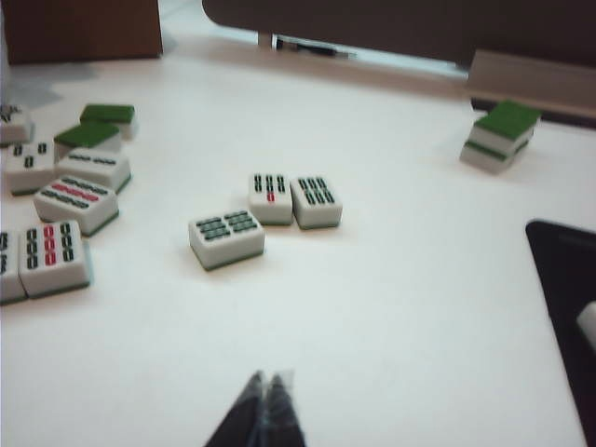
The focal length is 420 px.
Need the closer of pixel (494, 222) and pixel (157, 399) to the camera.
Pixel (157, 399).
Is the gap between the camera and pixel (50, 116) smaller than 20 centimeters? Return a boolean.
False
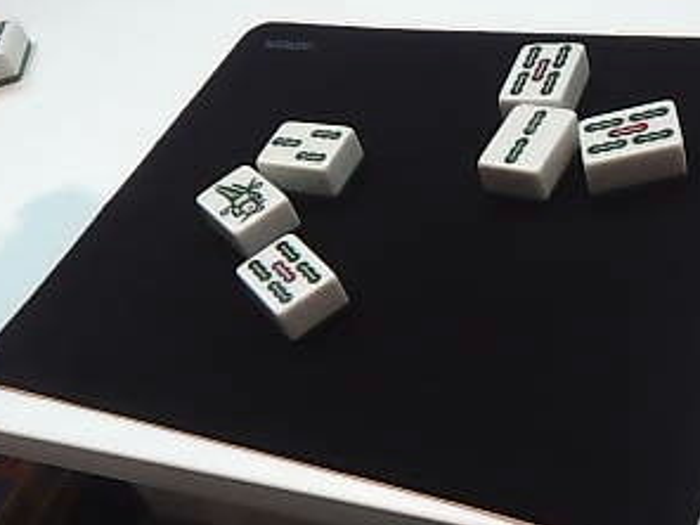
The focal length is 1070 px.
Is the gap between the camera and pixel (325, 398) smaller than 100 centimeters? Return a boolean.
True
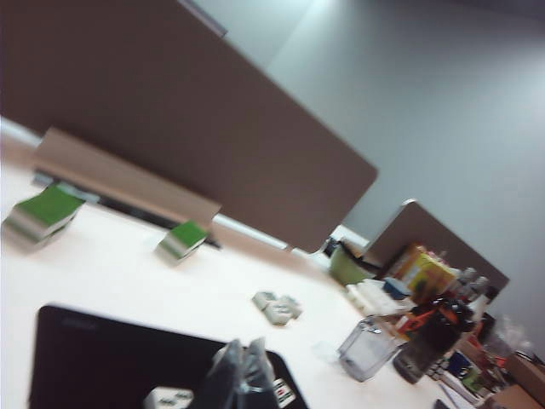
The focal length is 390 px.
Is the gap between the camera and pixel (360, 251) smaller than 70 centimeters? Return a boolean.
False
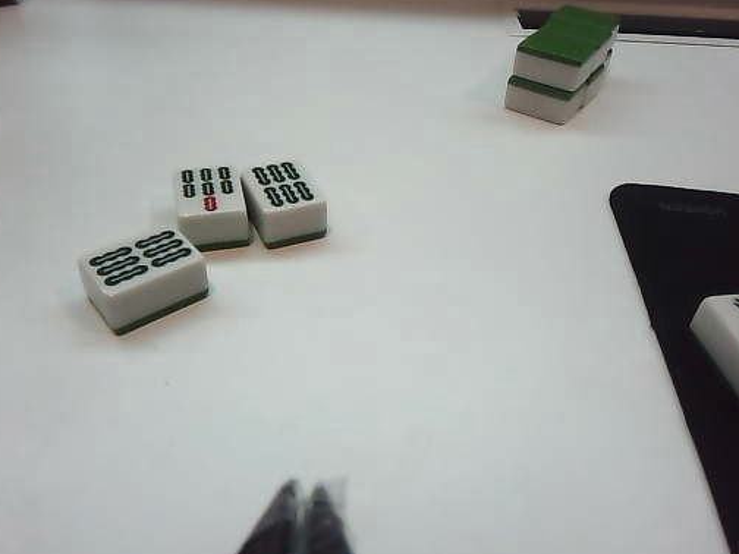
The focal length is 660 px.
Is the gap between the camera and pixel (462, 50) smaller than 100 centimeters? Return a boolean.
True
